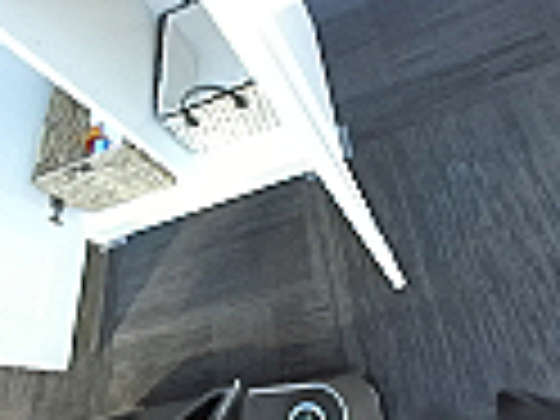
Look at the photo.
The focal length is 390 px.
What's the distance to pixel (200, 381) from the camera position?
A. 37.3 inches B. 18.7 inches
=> A. 37.3 inches
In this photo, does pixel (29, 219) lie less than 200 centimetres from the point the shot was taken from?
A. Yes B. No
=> A. Yes
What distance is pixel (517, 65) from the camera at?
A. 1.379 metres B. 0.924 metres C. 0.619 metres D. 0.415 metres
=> B. 0.924 metres
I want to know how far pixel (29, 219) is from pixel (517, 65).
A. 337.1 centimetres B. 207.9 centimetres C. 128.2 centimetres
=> C. 128.2 centimetres
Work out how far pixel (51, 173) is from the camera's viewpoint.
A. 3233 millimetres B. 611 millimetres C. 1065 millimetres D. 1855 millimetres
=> C. 1065 millimetres
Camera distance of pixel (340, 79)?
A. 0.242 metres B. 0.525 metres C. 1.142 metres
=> C. 1.142 metres
